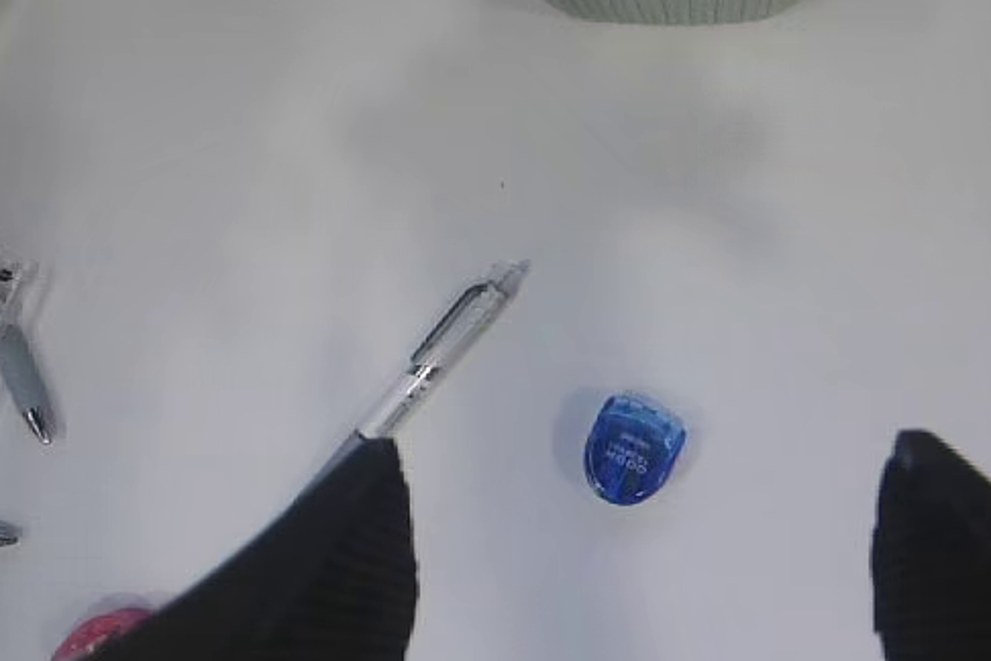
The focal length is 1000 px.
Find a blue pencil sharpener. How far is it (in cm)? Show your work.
Pixel: (635, 443)
Endpoints: (607, 501), (653, 403)
Size in pixels = sqrt((653 - 607)^2 + (501 - 403)^2) = 108 px
Actual size: about 4.3 cm
Distance from the camera = focal length * actual size / size in pixels = 1000 * 4.3 / 108 = 39.8 cm
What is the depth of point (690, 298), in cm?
42.7
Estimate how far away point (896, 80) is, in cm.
43.5
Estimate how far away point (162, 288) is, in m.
0.448
